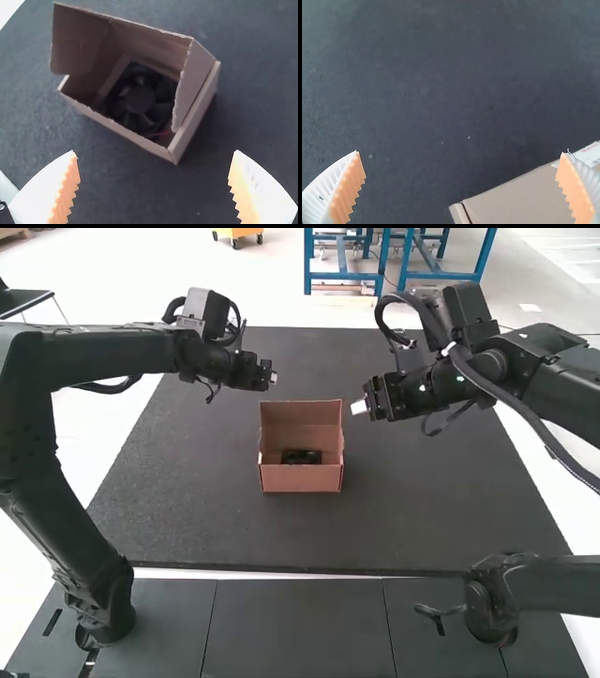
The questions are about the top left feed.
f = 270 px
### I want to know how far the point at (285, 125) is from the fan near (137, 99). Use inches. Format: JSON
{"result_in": 9.0}

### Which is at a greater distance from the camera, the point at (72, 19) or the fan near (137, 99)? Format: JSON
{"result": "fan near (137, 99)"}

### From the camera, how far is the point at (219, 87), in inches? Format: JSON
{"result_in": 15.6}

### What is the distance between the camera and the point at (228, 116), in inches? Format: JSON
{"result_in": 14.9}

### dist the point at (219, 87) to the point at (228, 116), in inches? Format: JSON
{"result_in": 2.0}

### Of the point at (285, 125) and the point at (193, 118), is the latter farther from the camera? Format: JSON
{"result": false}

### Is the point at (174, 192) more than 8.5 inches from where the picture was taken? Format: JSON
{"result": true}

